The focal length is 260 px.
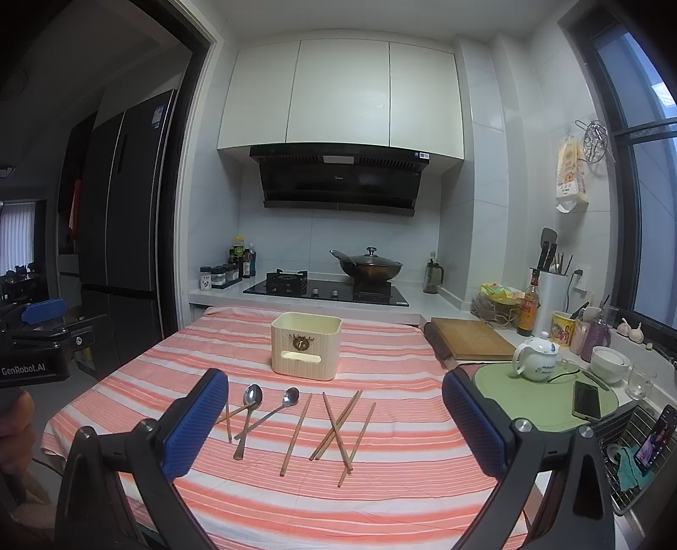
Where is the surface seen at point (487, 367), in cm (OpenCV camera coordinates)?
(36.8, 18.0, 52.7)

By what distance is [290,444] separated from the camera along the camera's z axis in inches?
15.12

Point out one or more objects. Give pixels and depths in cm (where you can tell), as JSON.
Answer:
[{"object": "teapot", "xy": [535, 362], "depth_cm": 43.0}, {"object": "phone", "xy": [586, 400]}, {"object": "cutting board", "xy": [472, 339], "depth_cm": 69.6}, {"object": "cream utensil holder", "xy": [306, 345], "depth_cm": 59.1}]

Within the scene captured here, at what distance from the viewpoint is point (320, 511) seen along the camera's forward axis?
0.253m

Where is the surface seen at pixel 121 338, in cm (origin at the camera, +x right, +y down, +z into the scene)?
(-123.4, 26.6, 111.8)

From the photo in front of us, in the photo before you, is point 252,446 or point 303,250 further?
point 303,250

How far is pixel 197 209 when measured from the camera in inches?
42.41

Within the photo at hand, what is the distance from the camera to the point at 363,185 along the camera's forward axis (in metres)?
1.333

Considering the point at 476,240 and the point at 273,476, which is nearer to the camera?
the point at 273,476

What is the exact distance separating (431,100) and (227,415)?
1521mm

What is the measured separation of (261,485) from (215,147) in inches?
55.90

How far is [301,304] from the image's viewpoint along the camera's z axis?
1.055 metres

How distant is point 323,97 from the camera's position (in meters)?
1.037

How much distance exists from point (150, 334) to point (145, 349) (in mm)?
125

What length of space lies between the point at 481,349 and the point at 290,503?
1.963ft

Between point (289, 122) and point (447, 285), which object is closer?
point (289, 122)

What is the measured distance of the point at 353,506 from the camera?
264 mm

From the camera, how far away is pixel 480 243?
1.021 m
